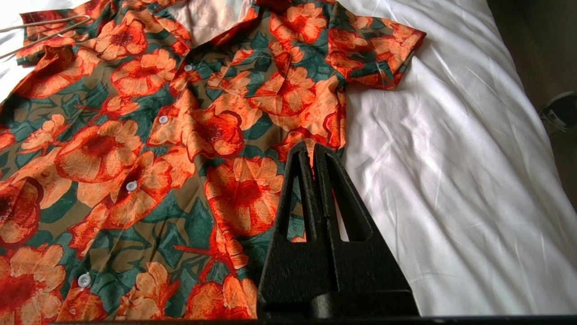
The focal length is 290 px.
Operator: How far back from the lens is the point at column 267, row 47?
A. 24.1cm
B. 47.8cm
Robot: B
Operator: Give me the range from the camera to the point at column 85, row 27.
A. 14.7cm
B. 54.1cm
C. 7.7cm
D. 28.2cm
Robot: B
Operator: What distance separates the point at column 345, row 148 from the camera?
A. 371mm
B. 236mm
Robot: A
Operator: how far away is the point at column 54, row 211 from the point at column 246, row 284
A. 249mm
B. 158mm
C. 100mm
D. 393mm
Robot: A
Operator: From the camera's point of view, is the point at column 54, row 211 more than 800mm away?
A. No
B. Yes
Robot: A
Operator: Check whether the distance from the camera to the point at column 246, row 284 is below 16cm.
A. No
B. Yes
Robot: A
